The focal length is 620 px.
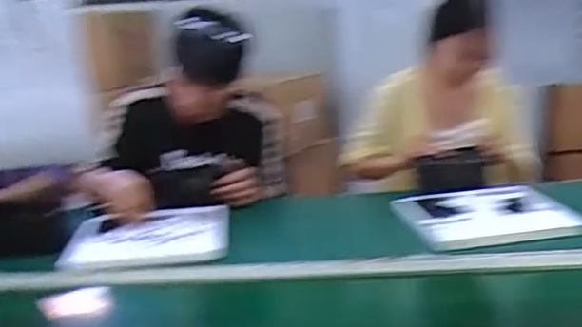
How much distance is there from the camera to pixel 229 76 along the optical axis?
167.0 cm

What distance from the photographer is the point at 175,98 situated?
165.4 cm

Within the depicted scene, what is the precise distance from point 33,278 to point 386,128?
3.120 ft

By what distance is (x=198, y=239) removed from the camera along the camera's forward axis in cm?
125.0

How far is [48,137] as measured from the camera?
616mm

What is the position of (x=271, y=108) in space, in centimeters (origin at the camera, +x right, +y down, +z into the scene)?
(-5.6, -15.7, 178.0)

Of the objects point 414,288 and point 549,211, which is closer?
point 549,211

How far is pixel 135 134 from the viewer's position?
1.71m

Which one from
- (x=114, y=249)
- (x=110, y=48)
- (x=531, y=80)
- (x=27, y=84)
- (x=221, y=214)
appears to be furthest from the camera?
(x=110, y=48)

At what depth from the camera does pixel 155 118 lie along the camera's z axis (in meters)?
1.76

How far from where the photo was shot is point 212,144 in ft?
5.96

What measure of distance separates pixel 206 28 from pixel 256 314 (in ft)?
2.76

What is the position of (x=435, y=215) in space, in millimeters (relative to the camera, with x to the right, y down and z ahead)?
(307, 110, 1317)

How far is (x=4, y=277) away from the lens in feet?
3.56

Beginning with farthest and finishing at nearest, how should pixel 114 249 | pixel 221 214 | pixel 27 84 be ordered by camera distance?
1. pixel 221 214
2. pixel 114 249
3. pixel 27 84

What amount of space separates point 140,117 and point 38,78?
1148 millimetres

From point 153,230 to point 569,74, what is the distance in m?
0.84

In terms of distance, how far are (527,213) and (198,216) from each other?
0.69 metres

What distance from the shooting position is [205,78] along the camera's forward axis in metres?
1.60

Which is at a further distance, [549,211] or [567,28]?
[549,211]

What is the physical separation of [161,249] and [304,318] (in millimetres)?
902

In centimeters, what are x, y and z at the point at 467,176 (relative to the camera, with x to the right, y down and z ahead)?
(40.0, 2.9, 140.3)

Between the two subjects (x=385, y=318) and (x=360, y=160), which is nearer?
(x=360, y=160)
